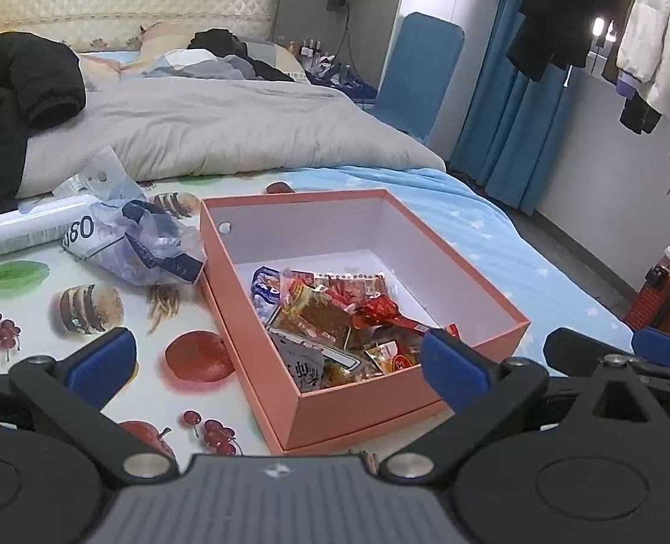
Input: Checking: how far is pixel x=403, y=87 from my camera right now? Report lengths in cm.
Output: 185.3 cm
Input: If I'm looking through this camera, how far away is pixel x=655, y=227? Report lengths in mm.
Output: 1773 mm
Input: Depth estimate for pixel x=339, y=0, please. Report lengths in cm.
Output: 196.6 cm
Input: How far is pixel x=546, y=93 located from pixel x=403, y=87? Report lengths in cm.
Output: 81.8 cm
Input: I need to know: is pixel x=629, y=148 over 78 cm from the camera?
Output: yes
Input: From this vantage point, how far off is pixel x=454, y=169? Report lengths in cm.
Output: 258.6 cm
